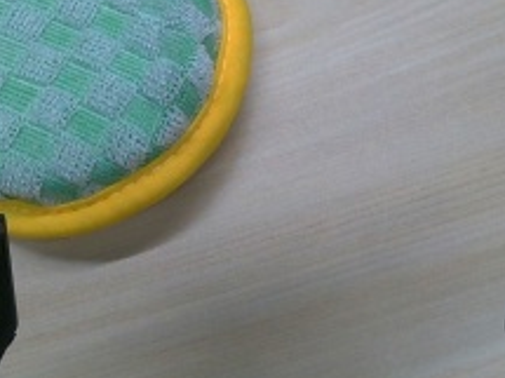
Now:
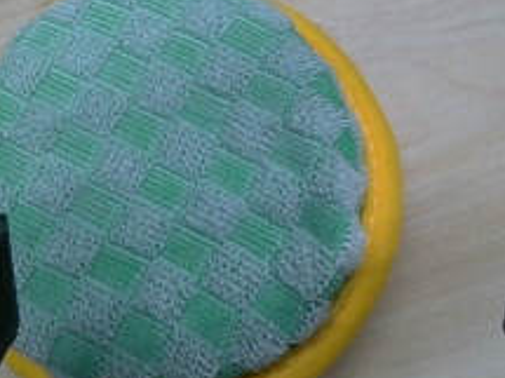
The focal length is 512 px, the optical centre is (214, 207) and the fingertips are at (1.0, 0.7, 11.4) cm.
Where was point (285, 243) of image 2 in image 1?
[148, 68]
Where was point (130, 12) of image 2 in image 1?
out of view
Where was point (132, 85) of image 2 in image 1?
out of view
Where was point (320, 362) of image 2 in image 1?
[181, 169]
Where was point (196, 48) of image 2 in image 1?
out of view
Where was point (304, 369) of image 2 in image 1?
[168, 176]
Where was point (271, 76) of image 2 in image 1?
out of view
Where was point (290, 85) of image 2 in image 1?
out of view
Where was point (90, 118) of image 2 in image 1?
out of view
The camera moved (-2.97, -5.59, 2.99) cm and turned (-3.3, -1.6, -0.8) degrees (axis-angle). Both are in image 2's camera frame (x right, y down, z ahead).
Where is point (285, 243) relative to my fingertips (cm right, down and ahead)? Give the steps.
Same point in image 1: (148, 68)
Lens distortion: small
Without the rotation = (148, 68) rotated by (3.3, 1.6, 0.8) degrees = (164, 35)
Disparity in y = 35 − 243 = -208 px
Pixels from centre = 35 − 207 = -172 px
Depth = (focal length × move down − pixels from centre × move ahead) / disparity = (512 × (-5.59) − (-172) × 2.99) / (-208) = (-2862.08 − (-514.28)) / (-208) = -2347.8 / (-208) = 11.3 cm
Right of the camera = (x − centre x) × depth / focal length = (285 − 214) × 11.3 / 512 = 1.6 cm
Down from the camera = (y − centre y) × depth / focal length = (243 − 207) × 11.3 / 512 = 0.8 cm
From the fingertips = (right, down, depth) − fingertips = (1.6, 0.8, 11.3) − (1.0, 0.7, 11.4) = (0.6, 0.1, -0.1) cm
Would the fingertips close on that exact spot? yes
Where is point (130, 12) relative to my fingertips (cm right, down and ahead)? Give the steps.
Same point in image 1: out of view, so can't triangulate
Depth by eye ≈ 12.9 cm
Right of the camera = (x − centre x) × depth / focal length = (130 − 214) × 12.9 / 512 = -2.1 cm
Down from the camera = (y − centre y) × depth / focal length = (12 − 207) × 12.9 / 512 = -4.9 cm
From the fingertips = (right, down, depth) − fingertips = (-2.1, -4.9, 12.9) − (1.0, 0.7, 11.4) = (-3.1, -5.6, 1.5) cm
Would the fingertips close on that exact spot? no
